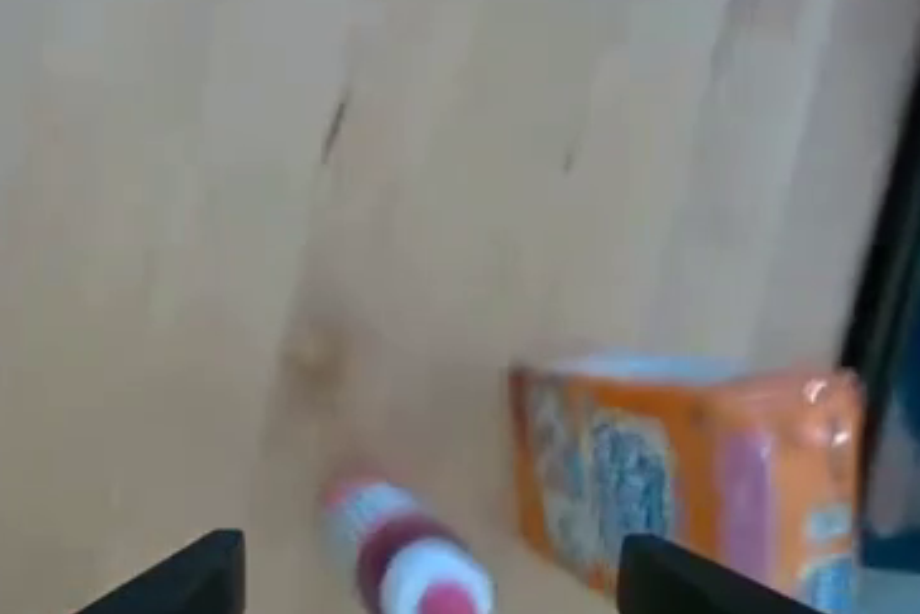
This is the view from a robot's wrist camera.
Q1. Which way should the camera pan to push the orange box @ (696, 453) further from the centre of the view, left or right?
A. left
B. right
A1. A.

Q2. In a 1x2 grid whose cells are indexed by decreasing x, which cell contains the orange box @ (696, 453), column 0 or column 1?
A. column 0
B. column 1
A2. A.

